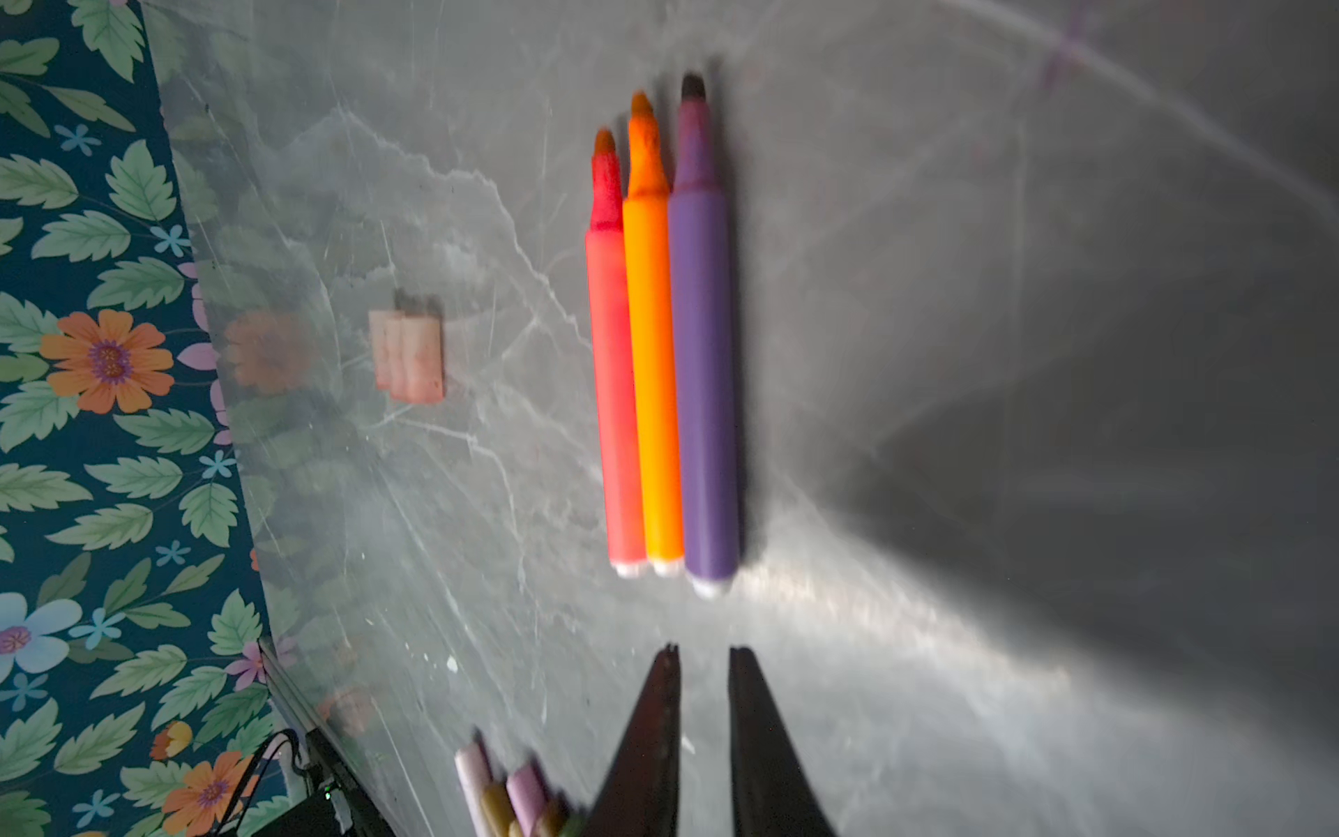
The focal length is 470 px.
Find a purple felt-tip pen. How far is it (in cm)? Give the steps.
Pixel: (699, 234)
Edge pixels: (674, 336), (730, 334)
Span in pixels = √((730 - 674)² + (336 - 334)²) = 56 px
True span ≈ 1.4 cm
Depth = focal length · true span / span in pixels = 470 · 1.4 / 56 = 11.8 cm
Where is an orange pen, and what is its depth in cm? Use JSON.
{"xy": [648, 187], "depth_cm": 12.2}
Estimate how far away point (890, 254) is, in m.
0.101
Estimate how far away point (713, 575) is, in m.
0.125
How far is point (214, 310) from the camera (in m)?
0.483
